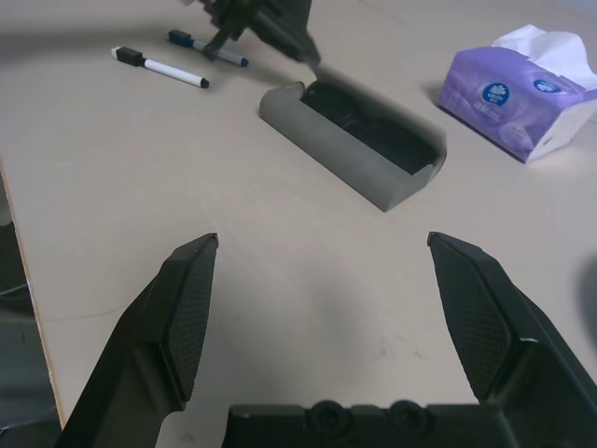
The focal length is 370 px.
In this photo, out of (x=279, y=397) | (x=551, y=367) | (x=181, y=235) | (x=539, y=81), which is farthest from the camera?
(x=539, y=81)

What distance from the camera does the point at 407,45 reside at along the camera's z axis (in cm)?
56.2

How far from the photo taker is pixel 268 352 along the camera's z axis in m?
0.202

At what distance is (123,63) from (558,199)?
1.518ft

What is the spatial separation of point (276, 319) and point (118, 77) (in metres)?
0.315

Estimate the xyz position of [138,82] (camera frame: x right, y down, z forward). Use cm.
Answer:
(-15.9, -14.5, 37.5)

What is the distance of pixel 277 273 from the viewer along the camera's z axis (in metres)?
0.239

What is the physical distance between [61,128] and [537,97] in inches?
16.76

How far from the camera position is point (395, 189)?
0.900 feet

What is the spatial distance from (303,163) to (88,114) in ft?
0.650

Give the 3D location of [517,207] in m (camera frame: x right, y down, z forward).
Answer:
(0.196, -0.014, 0.319)

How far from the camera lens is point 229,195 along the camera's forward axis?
281 mm

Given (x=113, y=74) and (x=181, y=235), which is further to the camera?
(x=113, y=74)

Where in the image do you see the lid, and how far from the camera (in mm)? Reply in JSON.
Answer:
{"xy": [345, 160], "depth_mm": 301}

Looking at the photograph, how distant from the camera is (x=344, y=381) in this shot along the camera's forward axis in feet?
0.644

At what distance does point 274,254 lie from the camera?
0.249 meters

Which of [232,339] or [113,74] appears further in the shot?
[113,74]

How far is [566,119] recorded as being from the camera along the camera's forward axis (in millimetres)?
344
